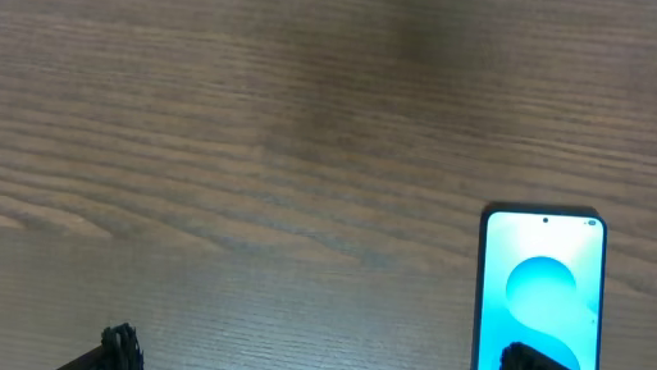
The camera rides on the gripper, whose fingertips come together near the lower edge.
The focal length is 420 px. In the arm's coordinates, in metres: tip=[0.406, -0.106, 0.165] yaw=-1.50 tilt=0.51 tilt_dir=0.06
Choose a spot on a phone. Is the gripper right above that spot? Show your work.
Phone: at (541, 261)
Spot straight below the gripper: (315, 288)
Error right in the image ≈ 0.141 m
Error up in the image ≈ 0.019 m
Image right, in the arm's axes = (cos(yaw), sin(yaw)) = (cos(-1.50), sin(-1.50)) = (0.071, -0.997)
Image up, in the arm's axes = (-sin(yaw), cos(yaw)) = (0.997, 0.071)
Move = error right × image right + error up × image up = 0.141 × (0.071, -0.997) + 0.019 × (0.997, 0.071) = (0.029, -0.139) m
Target = tip + move = (0.406, -0.106) + (0.029, -0.139) = (0.435, -0.245) m
Distance to move = √(0.029² + (-0.139)²) = 0.142 m
Lined up (within 0.02 m)? 0.142 ≥ 0.02, so no
